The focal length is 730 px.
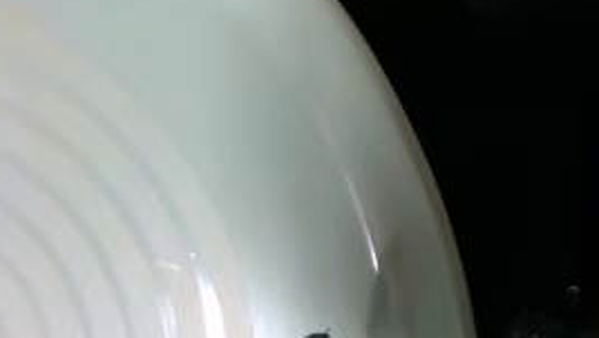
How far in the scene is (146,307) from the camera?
12.0 centimetres

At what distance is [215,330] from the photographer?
0.117m

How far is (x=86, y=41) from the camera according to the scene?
0.113 metres

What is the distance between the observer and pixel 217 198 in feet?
0.371

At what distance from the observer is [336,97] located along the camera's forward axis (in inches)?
3.86

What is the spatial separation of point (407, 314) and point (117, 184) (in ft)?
0.161

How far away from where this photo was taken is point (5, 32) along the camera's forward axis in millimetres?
116

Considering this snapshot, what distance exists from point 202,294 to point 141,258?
0.011m

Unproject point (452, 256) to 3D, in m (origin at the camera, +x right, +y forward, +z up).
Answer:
(0.021, 0.096, -0.012)

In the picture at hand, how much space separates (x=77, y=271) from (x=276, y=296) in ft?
0.105

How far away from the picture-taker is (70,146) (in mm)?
117

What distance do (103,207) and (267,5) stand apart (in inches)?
1.64

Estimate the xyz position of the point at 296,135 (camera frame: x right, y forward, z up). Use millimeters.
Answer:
(0, 103, 5)

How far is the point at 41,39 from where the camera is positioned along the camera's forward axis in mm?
114

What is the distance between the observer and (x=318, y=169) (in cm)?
10.3

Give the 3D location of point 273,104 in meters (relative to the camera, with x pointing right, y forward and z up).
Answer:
(-0.003, 0.104, 0.009)

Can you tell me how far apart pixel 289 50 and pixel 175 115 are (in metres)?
0.023
